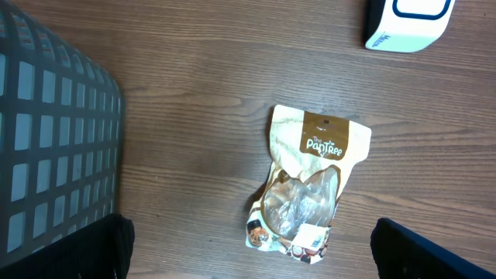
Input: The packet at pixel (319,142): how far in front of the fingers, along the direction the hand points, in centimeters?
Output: 25
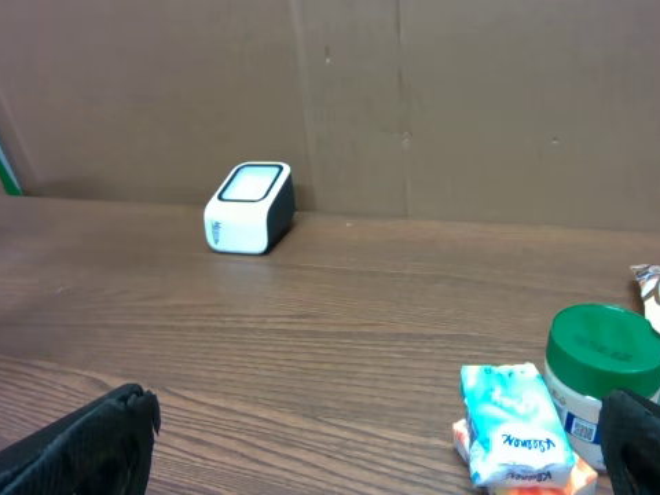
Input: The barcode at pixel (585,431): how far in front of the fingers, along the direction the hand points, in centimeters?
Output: 12
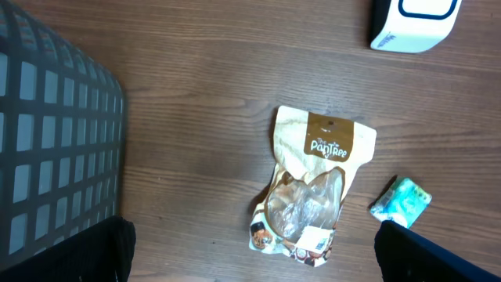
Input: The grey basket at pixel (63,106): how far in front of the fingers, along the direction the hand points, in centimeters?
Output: 14
